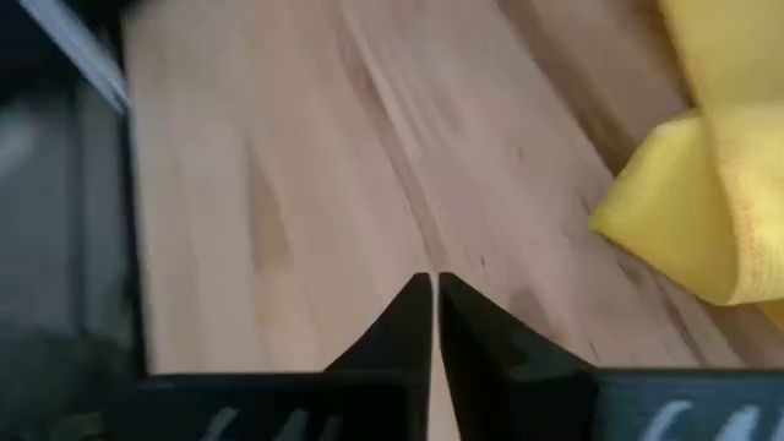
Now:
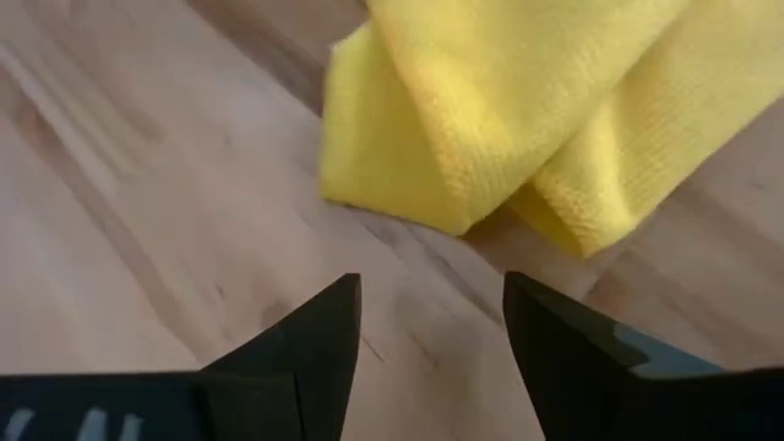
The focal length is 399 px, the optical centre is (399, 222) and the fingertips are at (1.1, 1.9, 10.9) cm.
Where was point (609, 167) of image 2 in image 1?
out of view
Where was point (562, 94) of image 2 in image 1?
out of view
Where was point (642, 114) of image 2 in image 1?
out of view
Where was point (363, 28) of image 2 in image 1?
[691, 122]
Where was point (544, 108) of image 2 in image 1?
out of view
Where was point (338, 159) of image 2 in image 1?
[627, 212]
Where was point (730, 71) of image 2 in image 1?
out of view
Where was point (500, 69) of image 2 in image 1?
out of view
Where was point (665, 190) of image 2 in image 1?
out of view
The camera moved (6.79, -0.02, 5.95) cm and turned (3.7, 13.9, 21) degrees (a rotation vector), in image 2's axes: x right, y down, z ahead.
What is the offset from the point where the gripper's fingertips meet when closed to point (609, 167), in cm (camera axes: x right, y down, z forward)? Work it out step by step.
Match in image 1: out of view, so can't triangulate
Depth by eye ≈ 10.3 cm
Right of the camera = (x − centre x) × depth / focal length = (609 − 399) × 10.3 / 399 = 5.4 cm
Down from the camera = (y − centre y) × depth / focal length = (167 − 222) × 10.3 / 399 = -1.4 cm
From the fingertips = (right, down, depth) − fingertips = (5.4, -1.4, 10.3) − (1.1, 1.9, 10.9) = (4.3, -3.3, -0.6) cm
Is that point where the fingertips would close? no
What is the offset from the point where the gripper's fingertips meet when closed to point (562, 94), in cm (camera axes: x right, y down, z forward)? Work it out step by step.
Match in image 1: out of view, so can't triangulate
Depth by eye ≈ 9.4 cm
Right of the camera = (x − centre x) × depth / focal length = (562 − 399) × 9.4 / 399 = 3.8 cm
Down from the camera = (y − centre y) × depth / focal length = (94 − 222) × 9.4 / 399 = -3.0 cm
From the fingertips = (right, down, depth) − fingertips = (3.8, -3.0, 9.4) − (1.1, 1.9, 10.9) = (2.7, -4.9, -1.5) cm
Is that point where the fingertips would close? no
